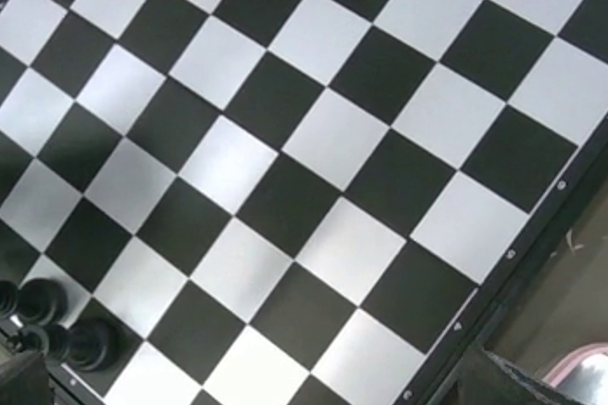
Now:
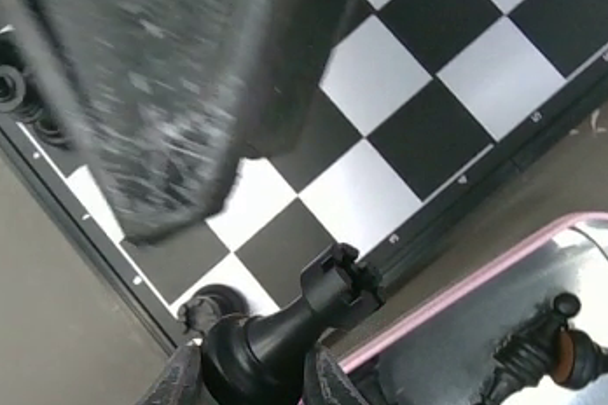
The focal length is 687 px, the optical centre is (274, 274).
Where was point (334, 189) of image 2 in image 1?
[342, 360]
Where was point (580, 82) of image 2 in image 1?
[543, 214]
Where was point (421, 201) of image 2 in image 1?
[425, 354]
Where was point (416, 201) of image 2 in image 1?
[420, 355]
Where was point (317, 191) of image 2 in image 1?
[326, 365]
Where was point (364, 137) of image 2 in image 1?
[358, 306]
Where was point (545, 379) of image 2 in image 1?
out of view
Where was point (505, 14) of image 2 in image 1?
[458, 169]
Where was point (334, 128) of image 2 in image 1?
[328, 303]
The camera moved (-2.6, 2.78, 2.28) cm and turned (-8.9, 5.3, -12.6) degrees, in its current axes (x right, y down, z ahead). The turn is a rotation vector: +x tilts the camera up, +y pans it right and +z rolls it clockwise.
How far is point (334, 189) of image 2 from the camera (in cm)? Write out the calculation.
Match in image 1: (342, 360)
Lens distortion: small
Corrected for the turn = (342, 360) rotated by (8.9, -5.3, 12.6) degrees = (270, 259)
Parallax in y = 259 - 189 = 70 px
Pixels from centre = 259 - 274 = -15 px
Depth = (focal length · move down - pixels from centre · move ahead) / parallax = (687 · 2.78 - (-15) · 2.28) / 70 = (1909.86 - (-34.2)) / 70 = 1944.06 / 70 = 27.8 cm
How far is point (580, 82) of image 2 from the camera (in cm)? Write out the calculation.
Match in image 1: (543, 214)
Lens distortion: small
Corrected for the turn = (543, 214) rotated by (8.9, -5.3, 12.6) degrees = (495, 162)
Parallax in x = 495 - 580 = -85 px
Pixels from centre = 495 - 274 = 221 px
Depth = (focal length · move right - pixels from centre · move ahead) / parallax = (687 · (-2.6) - 221 · 2.28) / (-85) = (-1786.2 - 503.88) / (-85) = -2290.08 / (-85) = 26.9 cm
